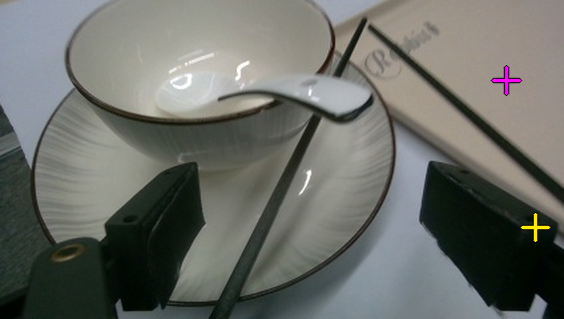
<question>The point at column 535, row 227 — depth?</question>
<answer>6.0cm.</answer>
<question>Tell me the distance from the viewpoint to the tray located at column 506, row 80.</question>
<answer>22.7cm.</answer>
